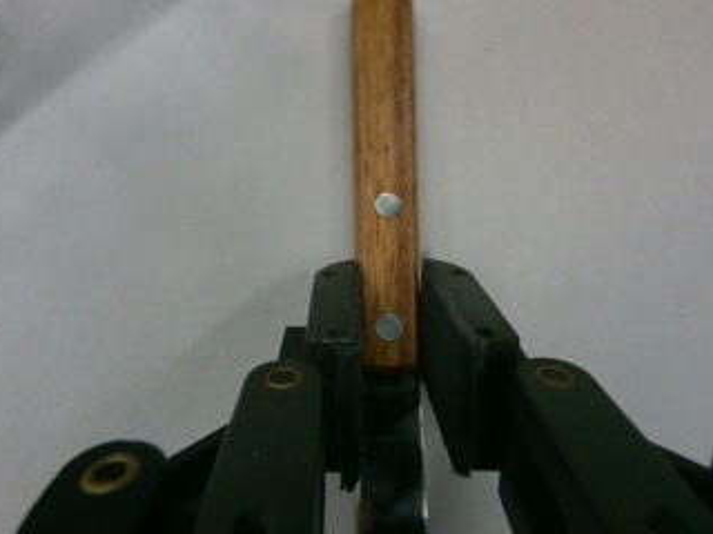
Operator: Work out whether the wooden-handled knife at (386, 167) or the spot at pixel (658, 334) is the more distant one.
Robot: For the wooden-handled knife at (386, 167) versus the spot at pixel (658, 334), the deeper object is the spot at pixel (658, 334).
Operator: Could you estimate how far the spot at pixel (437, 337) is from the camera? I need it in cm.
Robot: Relative to the camera, the spot at pixel (437, 337) sits at a depth of 8.4 cm.
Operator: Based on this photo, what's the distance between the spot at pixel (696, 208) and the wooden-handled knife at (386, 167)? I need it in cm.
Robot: In the real scene, the spot at pixel (696, 208) and the wooden-handled knife at (386, 167) are separated by 8.7 cm, point to point.
